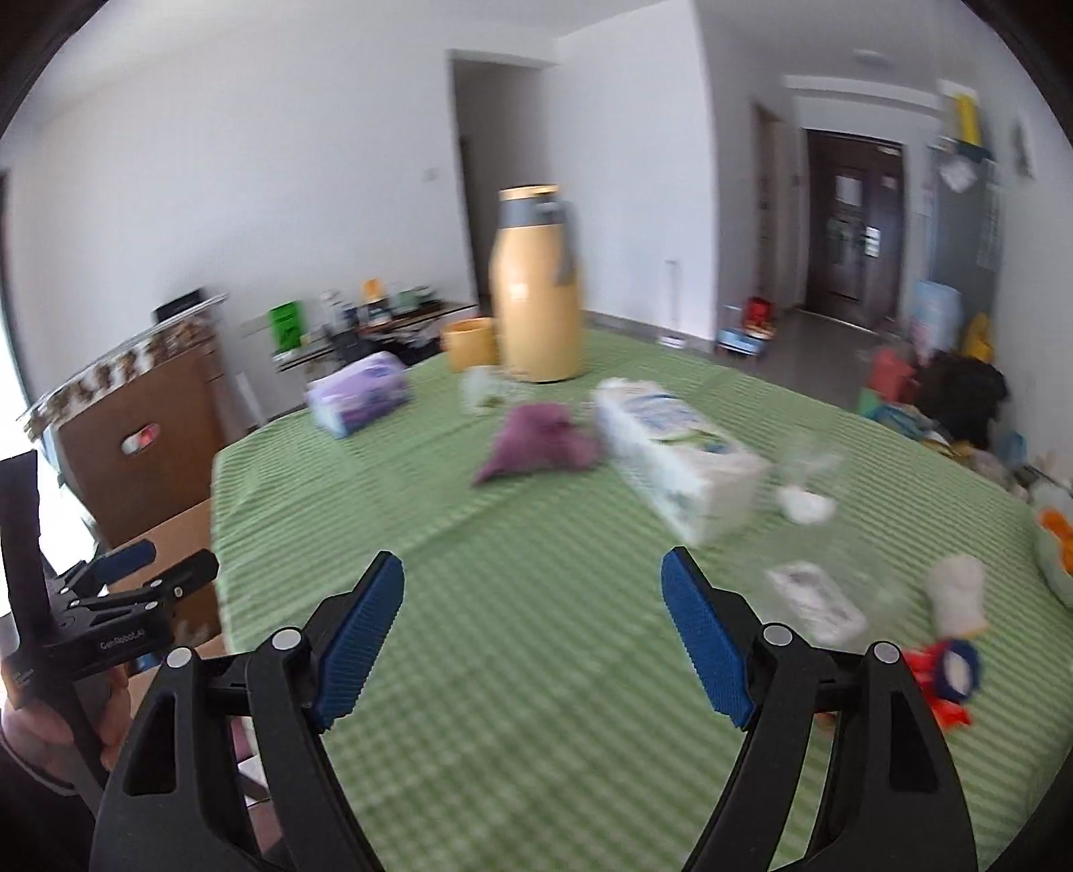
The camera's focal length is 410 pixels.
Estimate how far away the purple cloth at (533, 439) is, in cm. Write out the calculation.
Actual size: about 7.3 cm
Endpoints: (529, 403), (538, 472)
Size in pixels = sqrt((538 - 529)^2 + (472 - 403)^2) = 70 px
Distance from the camera = focal length * actual size / size in pixels = 410 * 7.3 / 70 = 42.8 cm
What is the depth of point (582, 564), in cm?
33.7
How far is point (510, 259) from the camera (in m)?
0.578
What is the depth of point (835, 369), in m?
2.415
